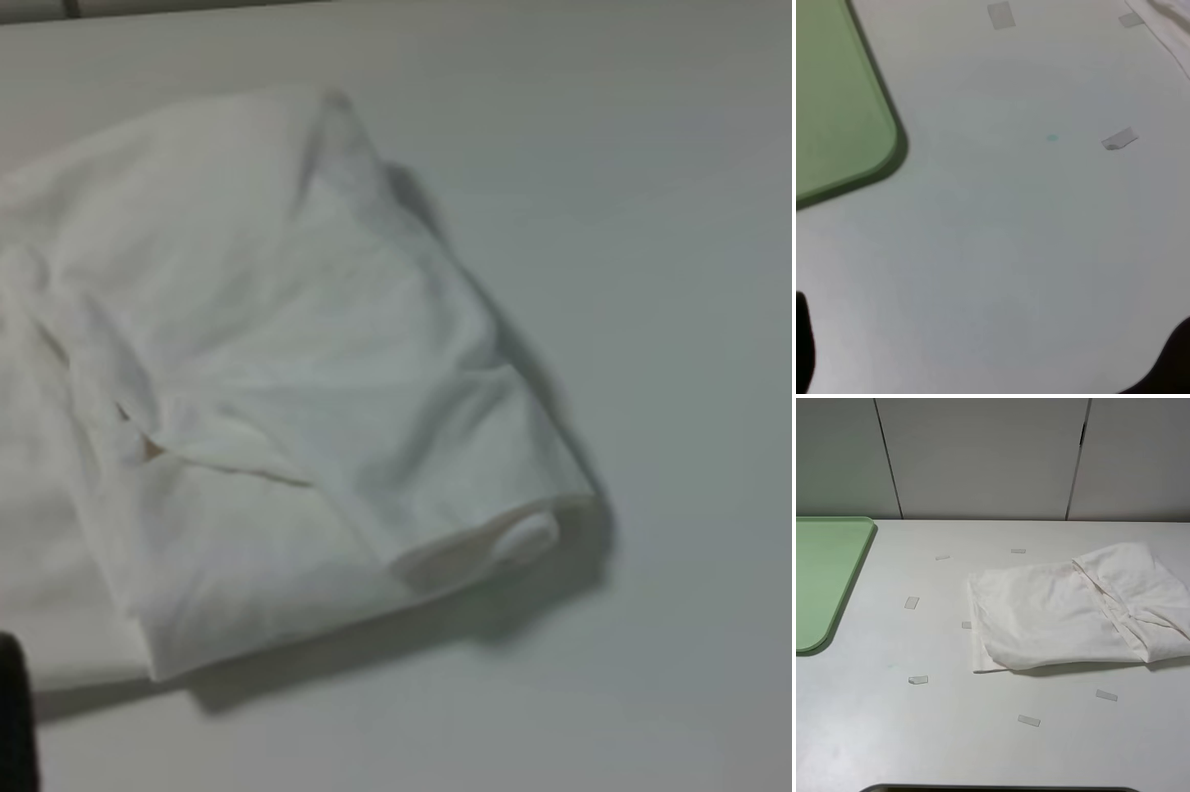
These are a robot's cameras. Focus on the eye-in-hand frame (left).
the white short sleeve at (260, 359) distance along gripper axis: 35.9 centimetres.
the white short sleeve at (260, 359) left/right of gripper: Left.
